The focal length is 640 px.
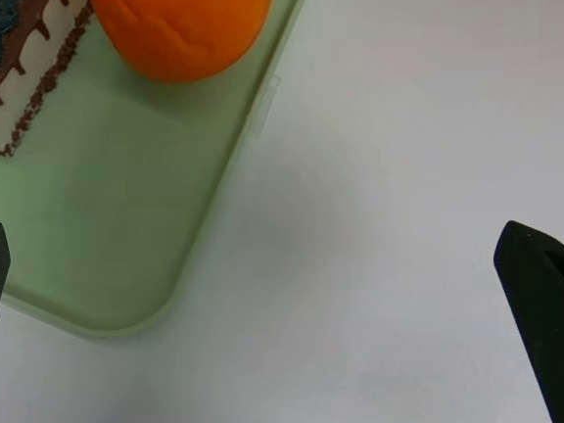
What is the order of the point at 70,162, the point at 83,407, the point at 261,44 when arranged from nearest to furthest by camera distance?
the point at 83,407, the point at 70,162, the point at 261,44

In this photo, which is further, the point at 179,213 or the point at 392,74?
the point at 392,74

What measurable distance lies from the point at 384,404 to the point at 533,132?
5.46 inches

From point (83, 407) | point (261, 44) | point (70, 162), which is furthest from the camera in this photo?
point (261, 44)

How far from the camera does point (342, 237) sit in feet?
0.939

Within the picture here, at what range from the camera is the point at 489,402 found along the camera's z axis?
10.87 inches

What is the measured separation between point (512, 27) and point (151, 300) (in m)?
0.206

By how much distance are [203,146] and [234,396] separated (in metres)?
0.111

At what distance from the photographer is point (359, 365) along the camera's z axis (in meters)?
0.275

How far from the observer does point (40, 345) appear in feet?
0.864

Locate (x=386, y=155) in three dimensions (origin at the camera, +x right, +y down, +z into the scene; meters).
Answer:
(0.045, -0.024, 0.296)

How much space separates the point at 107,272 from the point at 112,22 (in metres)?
0.104

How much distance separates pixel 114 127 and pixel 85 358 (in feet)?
0.344

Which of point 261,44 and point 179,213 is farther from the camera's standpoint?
point 261,44

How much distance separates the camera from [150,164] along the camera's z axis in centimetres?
28.4

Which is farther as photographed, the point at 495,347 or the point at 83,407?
the point at 495,347

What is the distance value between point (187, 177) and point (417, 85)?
113 millimetres

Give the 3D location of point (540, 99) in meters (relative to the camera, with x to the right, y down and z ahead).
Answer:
(0.114, -0.049, 0.309)

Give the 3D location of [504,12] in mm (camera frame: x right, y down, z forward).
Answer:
(100, -90, 317)

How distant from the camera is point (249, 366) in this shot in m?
0.270

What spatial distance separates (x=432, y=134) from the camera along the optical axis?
0.986ft

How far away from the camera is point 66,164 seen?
0.280 m

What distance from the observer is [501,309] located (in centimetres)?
28.6
